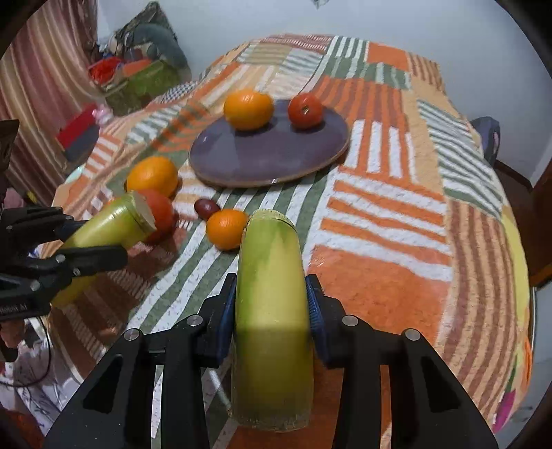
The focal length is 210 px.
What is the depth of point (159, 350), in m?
0.063
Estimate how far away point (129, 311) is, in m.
0.131
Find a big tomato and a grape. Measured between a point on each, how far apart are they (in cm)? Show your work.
Big tomato: pixel (162, 211), depth ≈ 16.7 cm
Grape: pixel (206, 209), depth ≈ 17.7 cm
Difference in the image plane ≈ 3.8 cm
Depth difference = 17.7 − 16.7 = 1.0 cm
Straight-line distance = √(difference in the image plane² + depth difference²) = √(3.8² + 1.0²) = 3.9 cm
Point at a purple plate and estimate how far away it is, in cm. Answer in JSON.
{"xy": [269, 159], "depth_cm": 21.9}
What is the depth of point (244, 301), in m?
0.092
